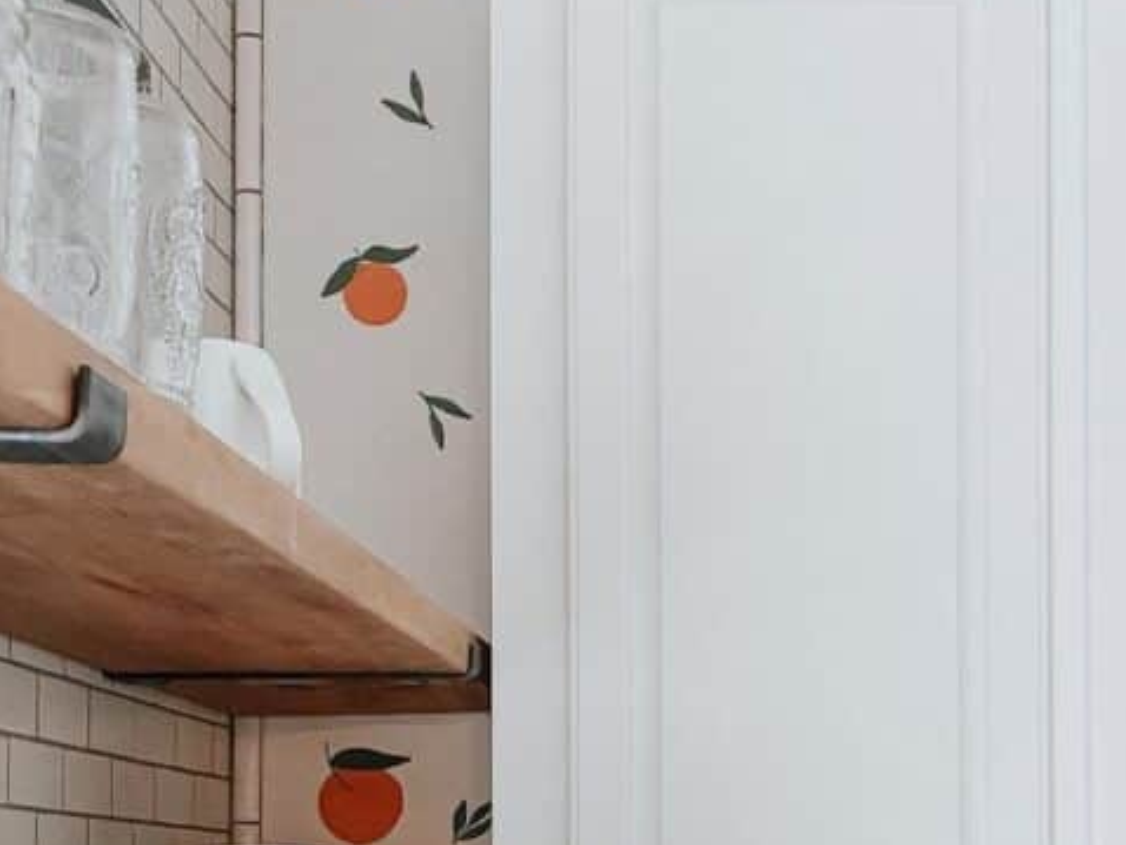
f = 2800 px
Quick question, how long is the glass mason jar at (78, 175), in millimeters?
approx. 150 mm
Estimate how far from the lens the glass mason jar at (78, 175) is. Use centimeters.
approx. 129 cm
